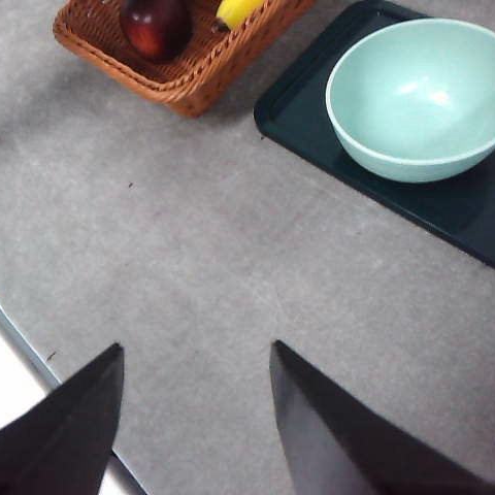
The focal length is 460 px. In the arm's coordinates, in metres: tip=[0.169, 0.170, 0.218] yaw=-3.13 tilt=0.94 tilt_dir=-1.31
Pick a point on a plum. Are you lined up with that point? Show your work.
Plum: pixel (157, 23)
Spot straight below the gripper: (297, 448)
Error right in the image ≈ -0.077 m
Error up in the image ≈ 0.340 m
Image right, in the arm's axes = (cos(yaw), sin(yaw)) = (cos(-3.13), sin(-3.13)) = (-1.000, -0.012)
Image up, in the arm's axes = (-sin(yaw), cos(yaw)) = (0.012, -1.000)
Move = error right × image right + error up × image up = -0.077 × (-1.000, -0.012) + 0.340 × (0.012, -1.000) = (0.081, -0.339) m
Goal = tip + move = (0.169, 0.170) + (0.081, -0.339) = (0.250, -0.169) m
Distance to move = √(0.081² + (-0.339)²) = 0.349 m
Lined up (within 0.02 m)? 0.349 ≥ 0.02, so no
